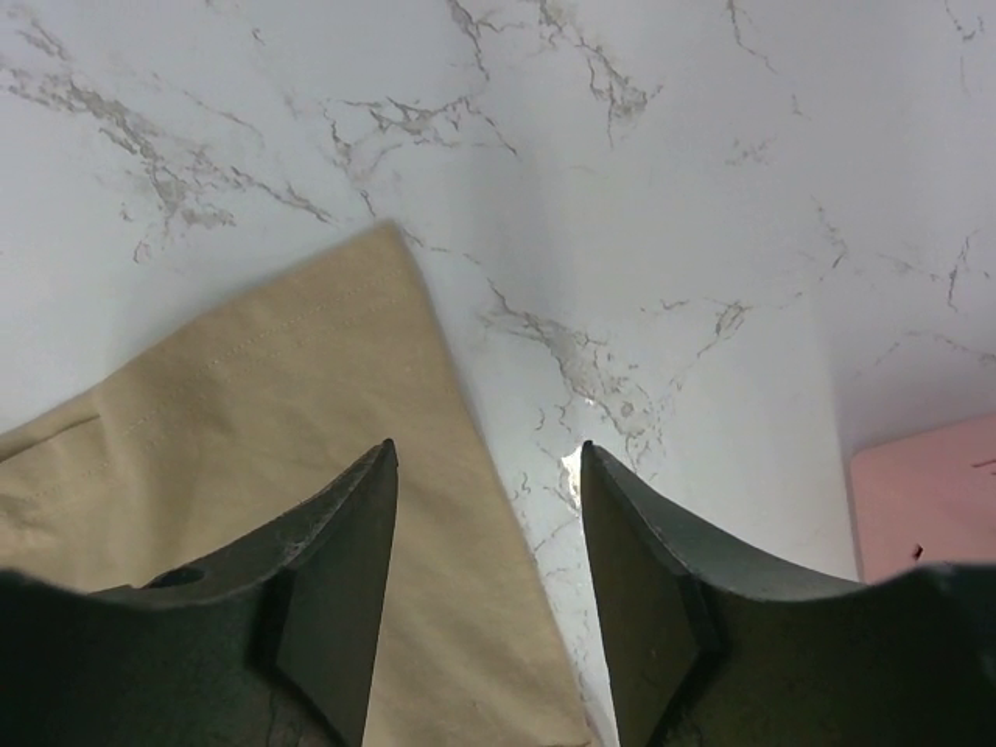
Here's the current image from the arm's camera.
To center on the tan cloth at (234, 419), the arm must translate left.
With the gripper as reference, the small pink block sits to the right.
